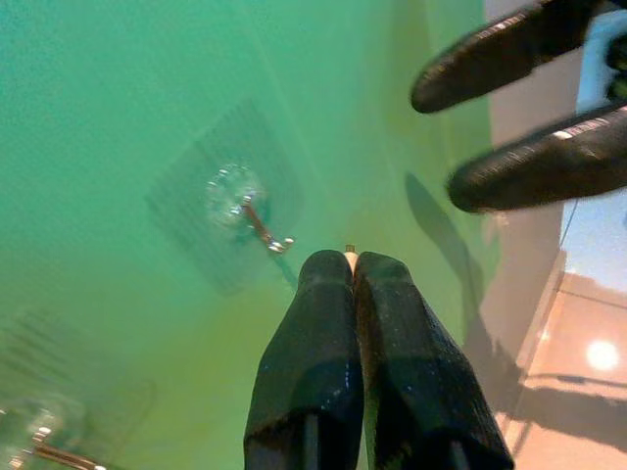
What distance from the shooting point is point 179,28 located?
0.338 ft

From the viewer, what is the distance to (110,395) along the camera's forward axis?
111 millimetres

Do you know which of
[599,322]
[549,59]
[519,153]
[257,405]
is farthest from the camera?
[599,322]

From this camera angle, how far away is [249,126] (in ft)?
0.417

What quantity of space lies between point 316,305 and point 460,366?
2.5 centimetres

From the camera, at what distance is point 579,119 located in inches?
4.15

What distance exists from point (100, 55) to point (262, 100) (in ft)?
0.162

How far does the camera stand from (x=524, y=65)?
0.168 metres

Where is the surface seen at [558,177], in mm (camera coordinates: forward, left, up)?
(110, -68, 17)

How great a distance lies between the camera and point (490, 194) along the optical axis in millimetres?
121

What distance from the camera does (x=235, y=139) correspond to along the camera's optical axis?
0.125 m

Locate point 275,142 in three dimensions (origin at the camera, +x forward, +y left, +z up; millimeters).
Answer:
(137, 14, 32)

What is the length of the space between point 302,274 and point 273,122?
64 mm

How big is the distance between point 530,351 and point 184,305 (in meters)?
0.878

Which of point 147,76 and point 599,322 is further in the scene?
point 599,322

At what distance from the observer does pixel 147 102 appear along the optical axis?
102 millimetres

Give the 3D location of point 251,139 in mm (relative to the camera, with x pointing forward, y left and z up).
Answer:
(129, 21, 31)

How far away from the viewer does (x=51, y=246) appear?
0.092 meters

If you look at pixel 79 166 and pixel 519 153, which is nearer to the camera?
pixel 79 166

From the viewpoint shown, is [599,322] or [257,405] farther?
[599,322]

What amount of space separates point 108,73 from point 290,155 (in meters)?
0.064

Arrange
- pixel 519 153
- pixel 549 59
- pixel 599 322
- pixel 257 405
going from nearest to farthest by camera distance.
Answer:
pixel 257 405
pixel 519 153
pixel 549 59
pixel 599 322

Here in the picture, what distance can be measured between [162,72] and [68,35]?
0.022 metres
